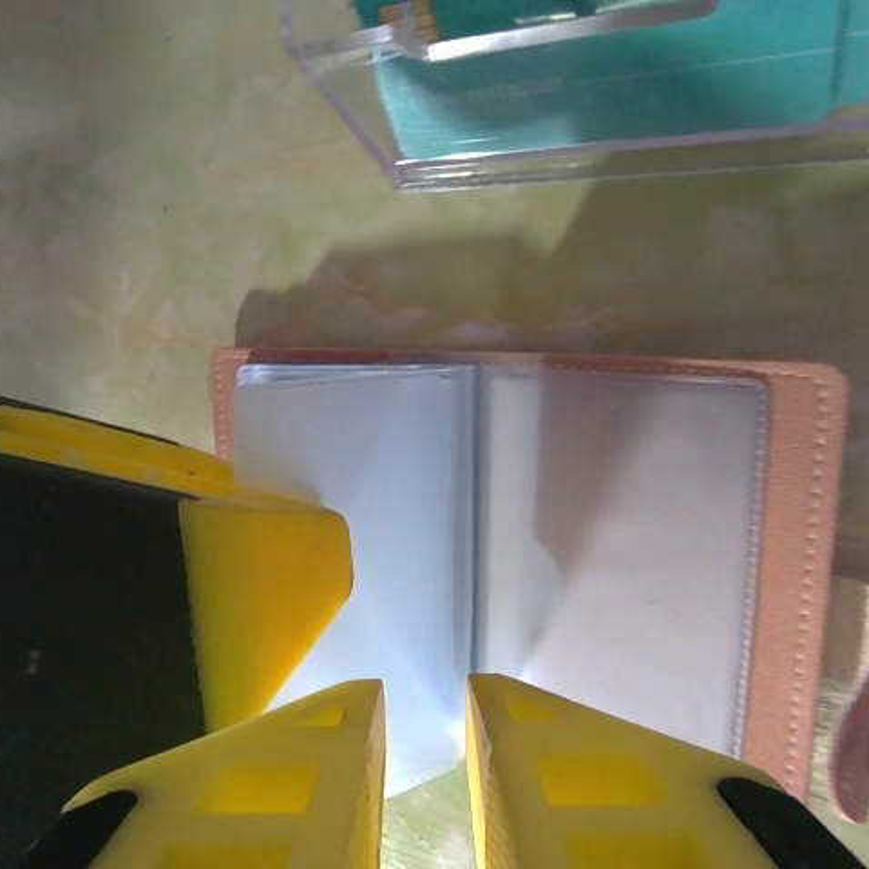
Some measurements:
fingertip distance (the teal credit card):
4.8 in
